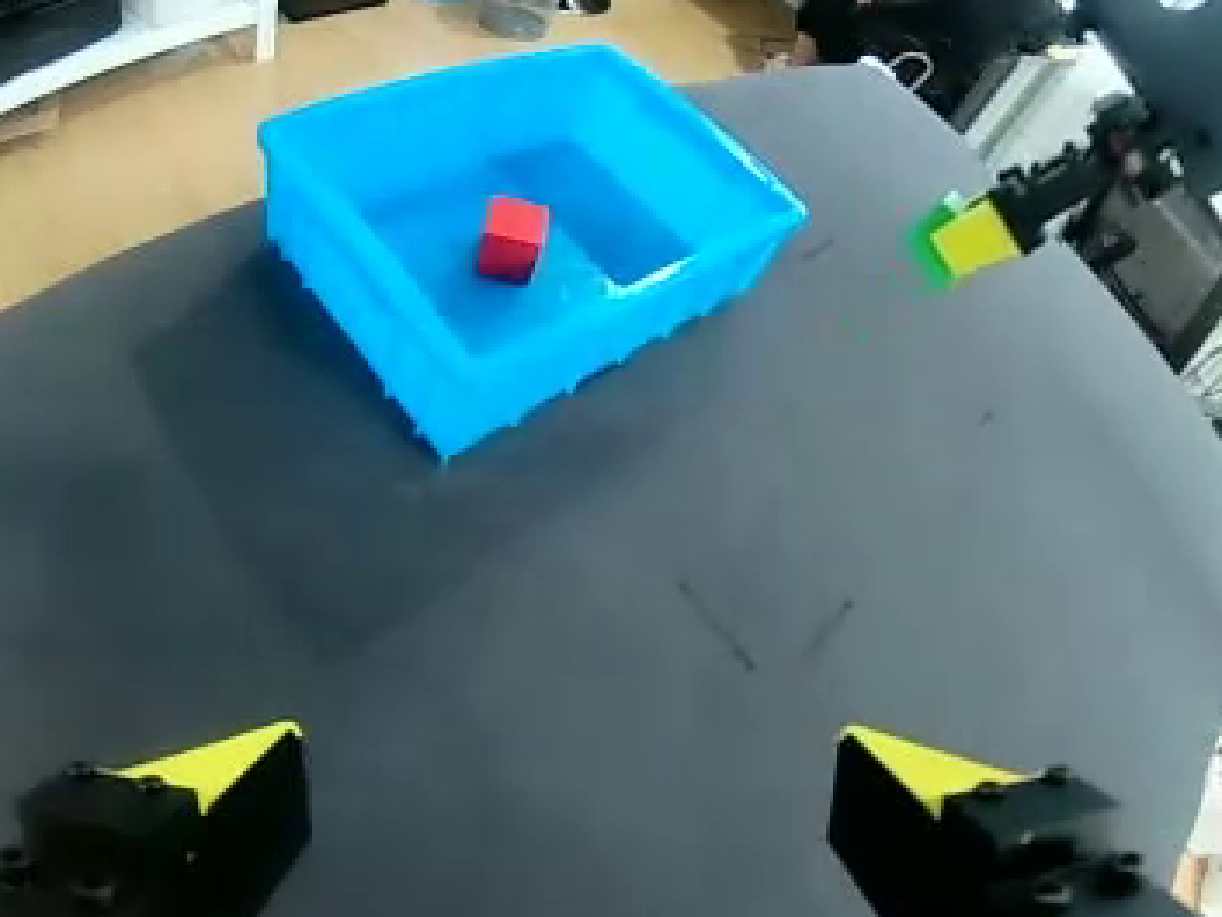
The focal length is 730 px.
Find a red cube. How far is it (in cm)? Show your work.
Pixel: (519, 241)
Endpoints: (504, 284), (521, 199)
Size in the image = √((521 − 504)² + (284 − 199)²) = 87 px
Physical size ≈ 4.3 cm
Distance from the camera = focal length × physical size ÷ size in the image = 730 × 4.3 ÷ 87 = 36.1 cm
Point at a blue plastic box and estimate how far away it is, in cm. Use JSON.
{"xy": [432, 369], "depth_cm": 26.4}
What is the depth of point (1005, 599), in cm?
35.9
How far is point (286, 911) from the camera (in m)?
0.203
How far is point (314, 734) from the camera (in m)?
0.237
